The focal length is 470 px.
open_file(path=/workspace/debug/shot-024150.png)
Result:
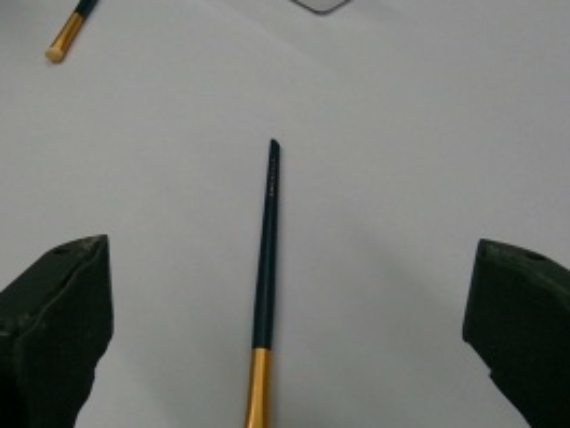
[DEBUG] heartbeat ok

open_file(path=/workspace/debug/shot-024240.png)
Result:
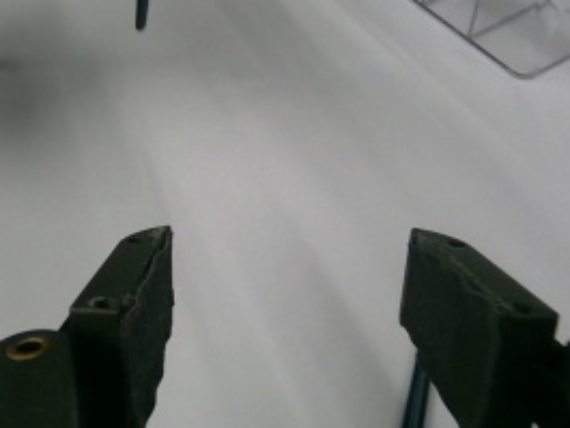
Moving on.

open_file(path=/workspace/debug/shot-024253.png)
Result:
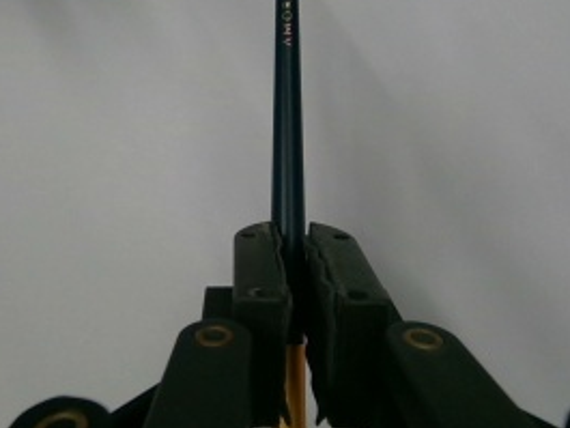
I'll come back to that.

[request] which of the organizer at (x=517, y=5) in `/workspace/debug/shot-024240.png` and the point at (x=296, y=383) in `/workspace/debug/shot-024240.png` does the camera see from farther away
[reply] The organizer at (x=517, y=5) in `/workspace/debug/shot-024240.png` is more distant.
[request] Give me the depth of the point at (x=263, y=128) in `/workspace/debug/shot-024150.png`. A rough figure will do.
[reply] 244 mm, roughly.
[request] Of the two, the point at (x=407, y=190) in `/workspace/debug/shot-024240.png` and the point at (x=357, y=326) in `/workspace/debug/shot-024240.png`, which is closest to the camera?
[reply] The point at (x=357, y=326) in `/workspace/debug/shot-024240.png`.
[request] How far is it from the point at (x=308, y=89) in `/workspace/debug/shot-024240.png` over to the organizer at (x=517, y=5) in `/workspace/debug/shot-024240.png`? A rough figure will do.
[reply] 130 mm
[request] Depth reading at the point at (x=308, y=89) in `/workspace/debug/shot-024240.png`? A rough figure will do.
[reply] Close to 276 mm.
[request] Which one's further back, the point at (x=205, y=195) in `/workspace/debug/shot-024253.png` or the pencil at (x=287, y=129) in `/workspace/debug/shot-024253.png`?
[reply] The point at (x=205, y=195) in `/workspace/debug/shot-024253.png` is the farther one.
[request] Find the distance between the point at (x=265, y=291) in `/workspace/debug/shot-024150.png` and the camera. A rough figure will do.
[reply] The camera is 186 mm from the point at (x=265, y=291) in `/workspace/debug/shot-024150.png`.
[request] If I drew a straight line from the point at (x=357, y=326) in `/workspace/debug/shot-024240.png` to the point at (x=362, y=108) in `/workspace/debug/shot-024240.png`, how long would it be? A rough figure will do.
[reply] Roughly 123 mm.
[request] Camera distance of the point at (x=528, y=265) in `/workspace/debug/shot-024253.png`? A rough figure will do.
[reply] The camera is 153 mm from the point at (x=528, y=265) in `/workspace/debug/shot-024253.png`.
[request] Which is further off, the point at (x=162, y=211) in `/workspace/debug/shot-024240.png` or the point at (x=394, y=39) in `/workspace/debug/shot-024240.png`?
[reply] The point at (x=394, y=39) in `/workspace/debug/shot-024240.png` is further.
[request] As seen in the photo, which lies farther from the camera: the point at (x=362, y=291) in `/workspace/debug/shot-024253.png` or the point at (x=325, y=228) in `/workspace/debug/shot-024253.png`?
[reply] The point at (x=325, y=228) in `/workspace/debug/shot-024253.png` is the more distant one.
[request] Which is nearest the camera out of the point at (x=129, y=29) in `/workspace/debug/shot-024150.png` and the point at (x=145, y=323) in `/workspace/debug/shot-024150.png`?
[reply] The point at (x=145, y=323) in `/workspace/debug/shot-024150.png`.
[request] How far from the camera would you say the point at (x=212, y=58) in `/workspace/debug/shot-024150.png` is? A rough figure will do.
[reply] 277 mm.
